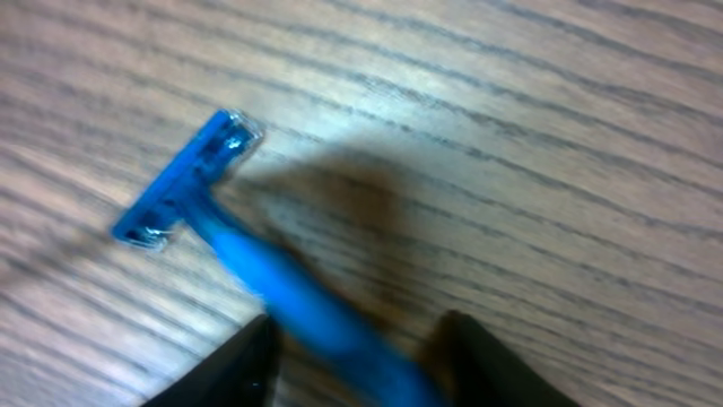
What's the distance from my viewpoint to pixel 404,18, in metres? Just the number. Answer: 0.096
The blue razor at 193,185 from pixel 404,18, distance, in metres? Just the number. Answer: 0.070
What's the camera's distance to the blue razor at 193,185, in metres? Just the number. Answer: 0.094
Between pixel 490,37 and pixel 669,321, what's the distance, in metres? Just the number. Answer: 0.091
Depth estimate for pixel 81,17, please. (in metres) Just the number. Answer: 0.096
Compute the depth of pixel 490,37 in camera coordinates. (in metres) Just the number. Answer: 0.097
